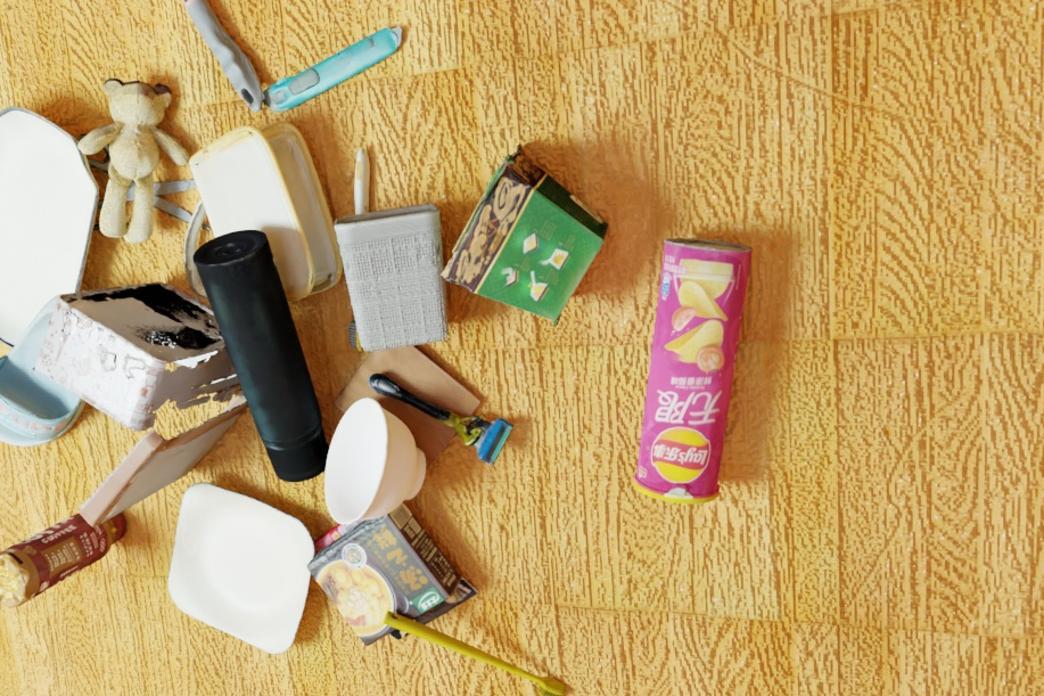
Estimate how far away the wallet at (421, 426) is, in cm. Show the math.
Edge pixels: (358, 367), (455, 434)
Real size ≈ 11.3 cm
Size in pixels = √((455 − 358)² + (434 − 367)²) = 118 px
Focal length ≈ 1040 px
Distance = focal length × real size ÷ size in pixels = 1040 × 11.3 ÷ 118 = 99.6 cm
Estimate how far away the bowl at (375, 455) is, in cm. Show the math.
Edge pixels: (368, 398), (368, 519)
Real size ≈ 11.3 cm
Size in pixels = 519 − 398 = 121 px
Distance = focal length × real size ÷ size in pixels = 1040 × 11.3 ÷ 121 = 97.1 cm
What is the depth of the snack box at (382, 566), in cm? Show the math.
Edge pixels: (335, 610), (435, 545)
Real size ≈ 11.8 cm
Size in pixels = √((435 − 335)² + (610 − 545)²) = 119 px
Distance = focal length × real size ÷ size in pixels = 1040 × 11.8 ÷ 119 = 103.1 cm
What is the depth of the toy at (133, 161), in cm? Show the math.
Edge pixels: (107, 79), (149, 239)
Real size ≈ 16.2 cm
Size in pixels = √((149 − 107)² + (239 − 79)²) = 165 px
Distance = focal length × real size ÷ size in pixels = 1040 × 16.2 ÷ 165 = 102.1 cm
